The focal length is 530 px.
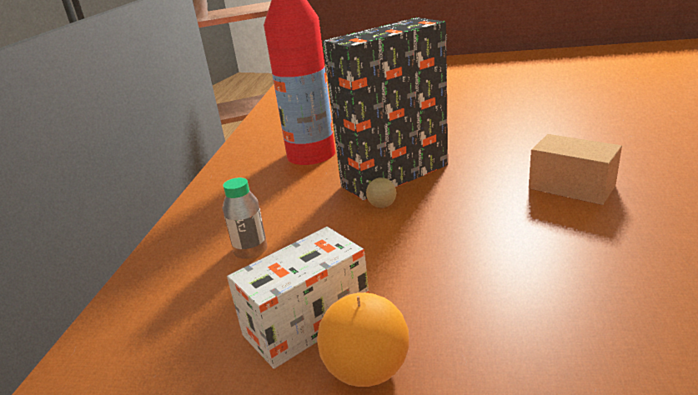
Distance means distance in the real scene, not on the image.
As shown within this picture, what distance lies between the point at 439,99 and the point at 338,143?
166 millimetres

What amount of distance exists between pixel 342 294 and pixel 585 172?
382mm

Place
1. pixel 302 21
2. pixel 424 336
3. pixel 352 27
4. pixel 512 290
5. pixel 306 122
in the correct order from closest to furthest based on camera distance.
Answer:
pixel 424 336
pixel 512 290
pixel 302 21
pixel 306 122
pixel 352 27

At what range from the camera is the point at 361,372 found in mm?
439

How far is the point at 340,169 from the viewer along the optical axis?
31.66 inches

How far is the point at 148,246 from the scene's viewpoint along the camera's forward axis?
728mm

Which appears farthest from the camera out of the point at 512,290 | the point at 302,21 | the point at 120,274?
the point at 302,21

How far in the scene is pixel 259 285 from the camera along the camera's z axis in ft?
1.622

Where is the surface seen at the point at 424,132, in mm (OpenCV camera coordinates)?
(114, -98, 796)

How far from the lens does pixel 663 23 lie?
133.3cm

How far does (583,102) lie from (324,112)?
0.523m

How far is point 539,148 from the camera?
2.387 feet

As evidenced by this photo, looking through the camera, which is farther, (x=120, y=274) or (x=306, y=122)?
(x=306, y=122)

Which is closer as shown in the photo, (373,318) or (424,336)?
(373,318)

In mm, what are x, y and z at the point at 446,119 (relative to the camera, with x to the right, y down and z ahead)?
(151, -121, 813)

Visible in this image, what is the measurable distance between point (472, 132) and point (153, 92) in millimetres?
770

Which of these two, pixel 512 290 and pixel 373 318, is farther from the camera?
pixel 512 290

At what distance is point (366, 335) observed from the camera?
43.7cm

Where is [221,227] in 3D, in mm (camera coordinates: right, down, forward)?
(-182, 43, 752)

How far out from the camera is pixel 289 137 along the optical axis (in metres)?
0.896

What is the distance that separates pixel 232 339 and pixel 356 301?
0.163m

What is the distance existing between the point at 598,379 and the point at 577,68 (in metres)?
0.948

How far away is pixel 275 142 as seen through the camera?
3.339 ft
